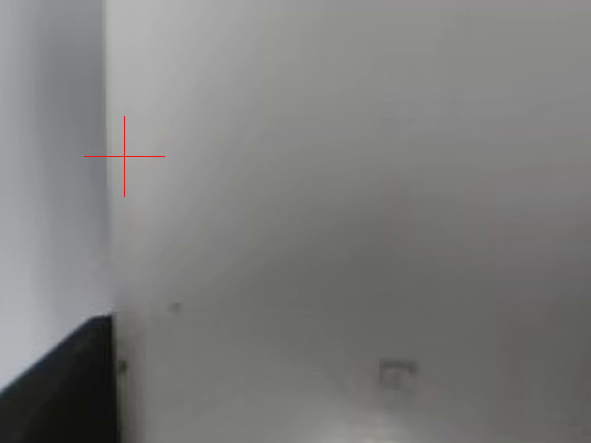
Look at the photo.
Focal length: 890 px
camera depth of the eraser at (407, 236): 3.7 in
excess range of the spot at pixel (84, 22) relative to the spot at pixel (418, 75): 1.6 in
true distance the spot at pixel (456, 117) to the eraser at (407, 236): 0.5 in
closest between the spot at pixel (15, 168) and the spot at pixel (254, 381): the spot at pixel (254, 381)
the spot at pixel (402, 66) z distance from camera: 3.5 in
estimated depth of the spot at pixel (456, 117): 3.6 in
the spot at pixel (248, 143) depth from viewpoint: 3.7 in
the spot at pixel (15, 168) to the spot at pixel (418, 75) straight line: 3.0 in
